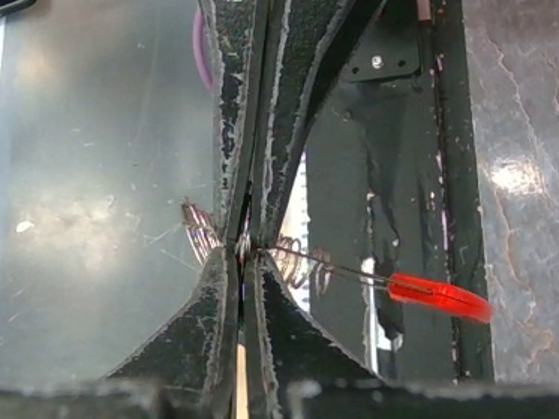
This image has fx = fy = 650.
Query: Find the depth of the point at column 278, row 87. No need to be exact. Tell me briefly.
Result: Roughly 11 centimetres from the viewpoint.
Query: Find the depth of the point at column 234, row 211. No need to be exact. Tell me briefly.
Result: Roughly 13 centimetres from the viewpoint.
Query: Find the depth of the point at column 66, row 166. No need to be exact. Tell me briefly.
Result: Roughly 65 centimetres from the viewpoint.
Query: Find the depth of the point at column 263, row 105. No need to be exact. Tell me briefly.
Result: Roughly 12 centimetres from the viewpoint.
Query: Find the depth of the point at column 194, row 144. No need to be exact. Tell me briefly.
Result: Roughly 61 centimetres from the viewpoint.
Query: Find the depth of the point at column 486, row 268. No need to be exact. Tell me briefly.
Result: Roughly 51 centimetres from the viewpoint.
